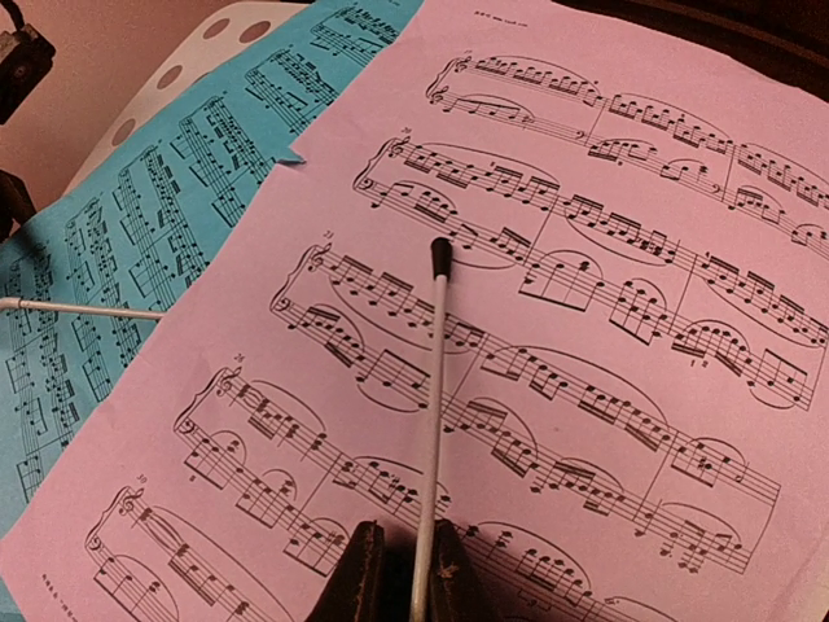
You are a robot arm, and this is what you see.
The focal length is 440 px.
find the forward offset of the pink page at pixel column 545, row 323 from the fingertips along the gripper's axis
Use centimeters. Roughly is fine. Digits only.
3
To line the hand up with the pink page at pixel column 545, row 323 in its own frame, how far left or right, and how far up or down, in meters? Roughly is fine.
0.04 to the right / 0.04 up
